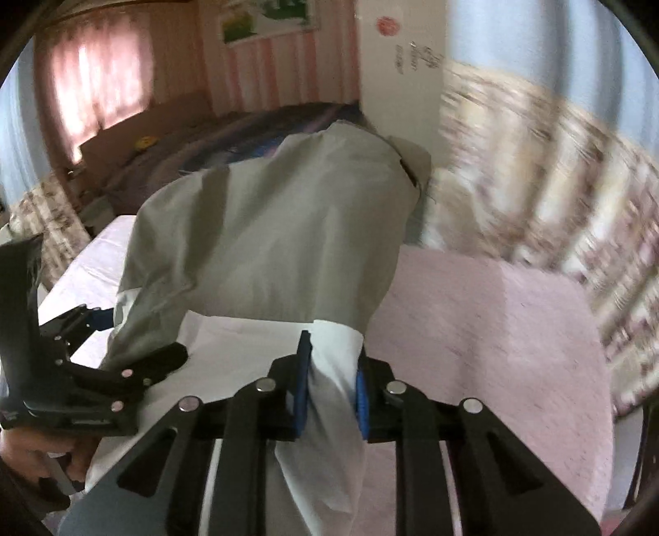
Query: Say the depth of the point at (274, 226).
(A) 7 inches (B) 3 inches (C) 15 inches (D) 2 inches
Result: (A) 7 inches
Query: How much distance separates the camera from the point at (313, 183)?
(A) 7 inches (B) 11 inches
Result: (A) 7 inches
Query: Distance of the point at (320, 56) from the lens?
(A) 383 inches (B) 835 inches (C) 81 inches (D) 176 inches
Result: (C) 81 inches
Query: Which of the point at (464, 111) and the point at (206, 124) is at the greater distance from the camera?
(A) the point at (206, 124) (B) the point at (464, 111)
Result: (A) the point at (206, 124)
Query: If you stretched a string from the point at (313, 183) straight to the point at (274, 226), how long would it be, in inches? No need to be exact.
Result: 2 inches.
